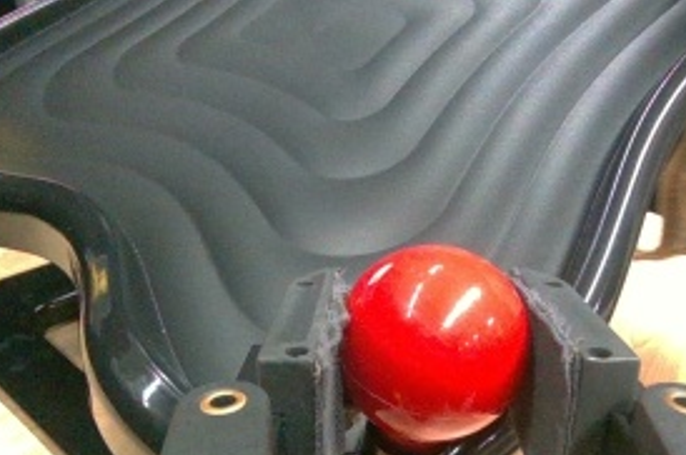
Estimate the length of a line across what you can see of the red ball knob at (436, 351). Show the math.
Physical span ≈ 3.3 cm
Opposite edges: (436, 246), (436, 443)
Span in pixels = 443 - 246 = 197 px
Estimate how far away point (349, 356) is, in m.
0.09
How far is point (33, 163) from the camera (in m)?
0.21
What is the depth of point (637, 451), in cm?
6.8
